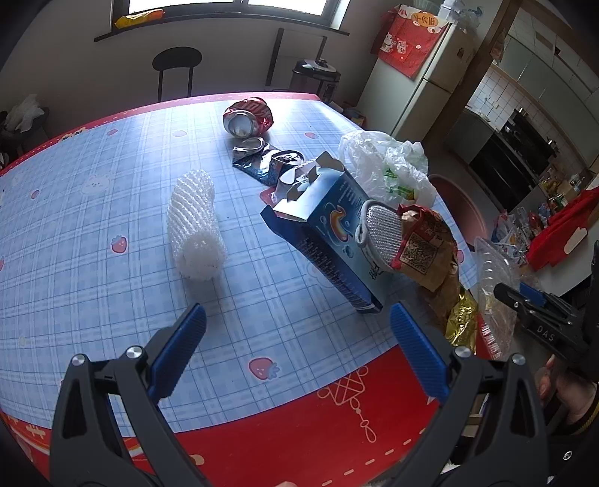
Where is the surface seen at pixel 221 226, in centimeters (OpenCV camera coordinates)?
(-10.1, -1.8, 28.7)

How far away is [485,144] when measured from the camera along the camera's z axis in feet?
7.038

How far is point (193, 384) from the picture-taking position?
18.0cm

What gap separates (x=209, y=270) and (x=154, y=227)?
117 millimetres

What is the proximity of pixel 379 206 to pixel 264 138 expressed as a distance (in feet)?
0.872

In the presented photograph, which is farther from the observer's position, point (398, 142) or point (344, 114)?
point (344, 114)

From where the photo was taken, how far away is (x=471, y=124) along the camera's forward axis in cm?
220.0

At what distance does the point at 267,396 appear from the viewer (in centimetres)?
19.3

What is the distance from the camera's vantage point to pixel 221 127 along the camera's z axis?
1.327ft

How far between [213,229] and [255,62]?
1.407 m

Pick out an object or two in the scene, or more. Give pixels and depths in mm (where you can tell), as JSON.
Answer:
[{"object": "crushed red can", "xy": [249, 116], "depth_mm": 352}, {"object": "white plastic bag", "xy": [389, 168], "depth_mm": 345}, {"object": "flattened silver-blue can", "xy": [262, 159], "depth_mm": 362}, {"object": "brown paper bag", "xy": [426, 247], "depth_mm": 233}, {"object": "white foam net sleeve", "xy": [194, 228]}, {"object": "blue carton", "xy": [329, 239], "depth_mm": 221}]

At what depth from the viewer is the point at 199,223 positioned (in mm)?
199

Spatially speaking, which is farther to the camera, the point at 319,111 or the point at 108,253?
the point at 319,111

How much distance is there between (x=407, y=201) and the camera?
34.1 cm

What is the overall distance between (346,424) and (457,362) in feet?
0.663

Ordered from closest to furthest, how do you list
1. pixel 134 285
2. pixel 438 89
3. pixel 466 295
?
pixel 134 285 → pixel 466 295 → pixel 438 89

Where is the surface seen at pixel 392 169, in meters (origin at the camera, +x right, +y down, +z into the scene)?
(0.150, -0.113, 0.337)

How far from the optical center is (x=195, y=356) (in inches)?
7.73
